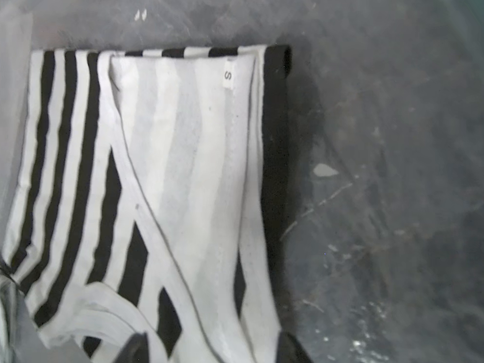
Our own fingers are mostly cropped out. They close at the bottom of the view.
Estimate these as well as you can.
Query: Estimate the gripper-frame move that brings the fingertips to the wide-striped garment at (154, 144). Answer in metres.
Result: left by 0.036, then up by 0.019, then forward by 0.094
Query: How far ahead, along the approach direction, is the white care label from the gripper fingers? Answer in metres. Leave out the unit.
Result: 0.082
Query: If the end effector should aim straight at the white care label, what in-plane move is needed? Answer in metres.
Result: right by 0.002, then up by 0.060
